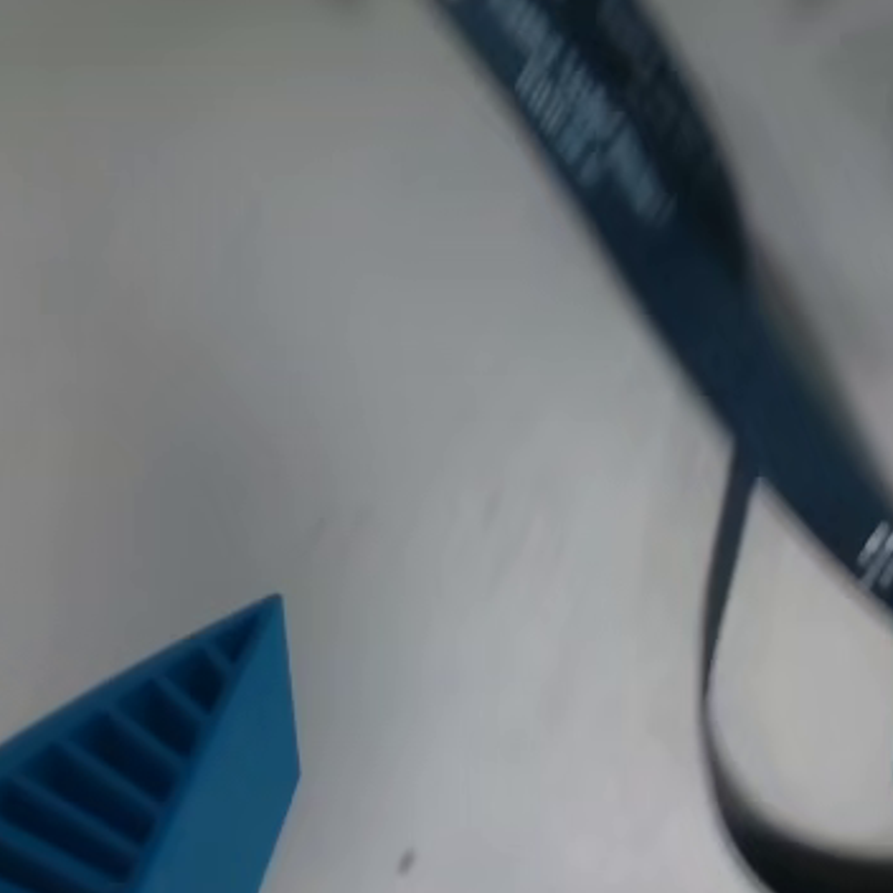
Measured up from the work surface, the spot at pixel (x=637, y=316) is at 0 millimeters.
